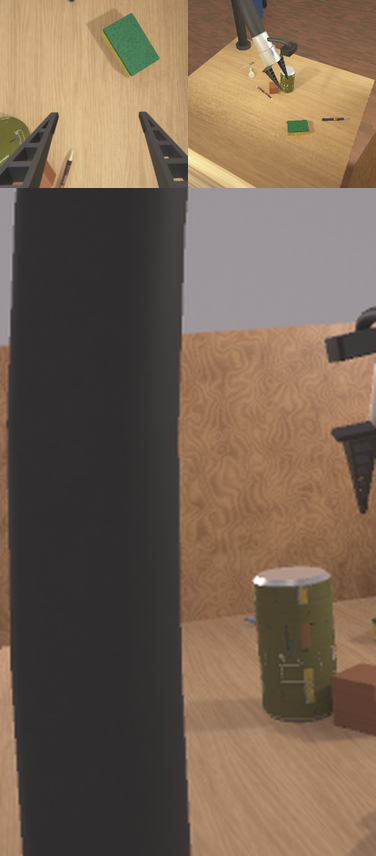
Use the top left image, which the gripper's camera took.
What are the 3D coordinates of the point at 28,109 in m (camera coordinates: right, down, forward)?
(-0.100, 0.024, 0.294)

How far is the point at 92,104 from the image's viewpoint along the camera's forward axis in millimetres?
302

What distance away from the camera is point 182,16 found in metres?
0.322

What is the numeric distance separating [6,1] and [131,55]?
213 mm

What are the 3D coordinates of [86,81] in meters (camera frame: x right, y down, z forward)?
(-0.013, -0.020, 0.303)

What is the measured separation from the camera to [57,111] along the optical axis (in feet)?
0.976

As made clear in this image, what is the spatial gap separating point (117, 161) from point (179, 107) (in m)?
0.141

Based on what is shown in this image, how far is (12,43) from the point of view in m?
0.297

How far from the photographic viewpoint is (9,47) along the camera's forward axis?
0.296m

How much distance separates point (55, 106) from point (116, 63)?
0.121 metres

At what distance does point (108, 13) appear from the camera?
0.312 meters

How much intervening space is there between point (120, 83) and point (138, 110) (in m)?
0.054

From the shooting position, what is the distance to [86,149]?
0.298 meters

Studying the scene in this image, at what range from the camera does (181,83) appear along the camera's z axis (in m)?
0.316

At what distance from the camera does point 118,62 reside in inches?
12.05

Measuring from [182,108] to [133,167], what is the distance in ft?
0.432

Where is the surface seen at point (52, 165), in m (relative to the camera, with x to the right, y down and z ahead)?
(-0.065, 0.110, 0.293)
